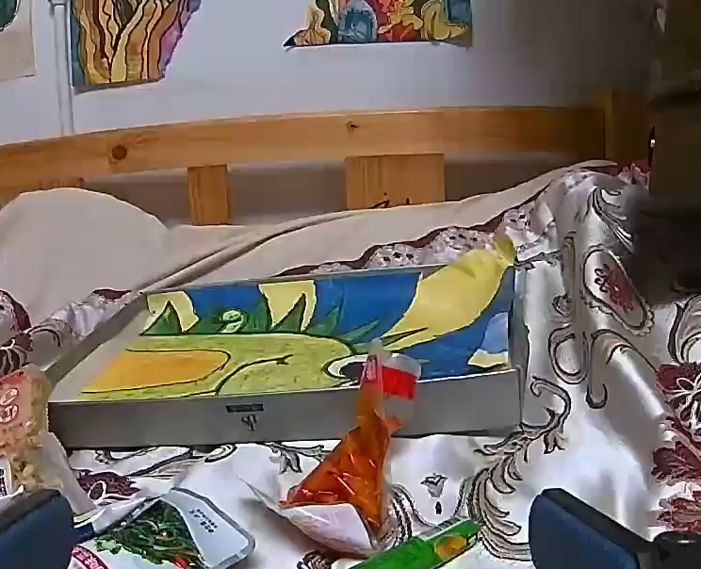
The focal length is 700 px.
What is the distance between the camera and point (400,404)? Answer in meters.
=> 0.364m
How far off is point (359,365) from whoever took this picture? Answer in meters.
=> 0.528m
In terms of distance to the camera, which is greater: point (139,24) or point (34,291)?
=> point (139,24)
